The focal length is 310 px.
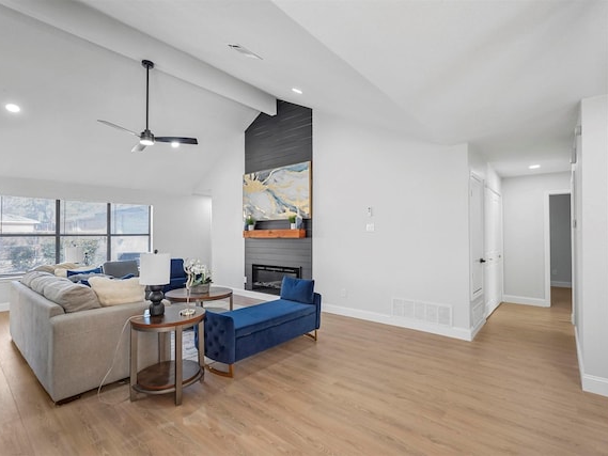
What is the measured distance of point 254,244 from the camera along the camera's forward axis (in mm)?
6543

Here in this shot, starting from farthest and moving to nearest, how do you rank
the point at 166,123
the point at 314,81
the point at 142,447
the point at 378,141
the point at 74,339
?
1. the point at 166,123
2. the point at 378,141
3. the point at 314,81
4. the point at 74,339
5. the point at 142,447

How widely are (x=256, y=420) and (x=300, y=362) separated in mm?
1078

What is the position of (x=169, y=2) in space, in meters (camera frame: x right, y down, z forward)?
(-1.08, -1.81, 2.48)

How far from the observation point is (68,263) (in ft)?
17.5

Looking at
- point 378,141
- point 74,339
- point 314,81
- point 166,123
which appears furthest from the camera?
point 166,123

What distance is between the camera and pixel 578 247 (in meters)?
3.36

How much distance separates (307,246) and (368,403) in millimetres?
3383

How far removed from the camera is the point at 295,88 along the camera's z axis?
3674 millimetres

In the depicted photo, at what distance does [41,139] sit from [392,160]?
18.6 ft

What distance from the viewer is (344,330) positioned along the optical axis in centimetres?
443

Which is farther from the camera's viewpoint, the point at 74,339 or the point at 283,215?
the point at 283,215

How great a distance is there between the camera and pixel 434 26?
1936mm

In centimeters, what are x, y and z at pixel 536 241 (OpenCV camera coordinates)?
(436, 26, 604)

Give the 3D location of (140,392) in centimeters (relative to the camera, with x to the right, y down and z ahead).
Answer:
(-131, 132, 247)

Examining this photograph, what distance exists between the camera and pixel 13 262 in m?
5.67

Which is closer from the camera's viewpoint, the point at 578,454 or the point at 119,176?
the point at 578,454

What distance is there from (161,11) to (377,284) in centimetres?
422

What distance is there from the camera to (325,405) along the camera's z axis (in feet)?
8.26

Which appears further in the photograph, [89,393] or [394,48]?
[89,393]

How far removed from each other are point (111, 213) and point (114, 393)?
5563 mm

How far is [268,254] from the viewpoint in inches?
247

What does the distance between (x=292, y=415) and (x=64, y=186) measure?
6.51 m
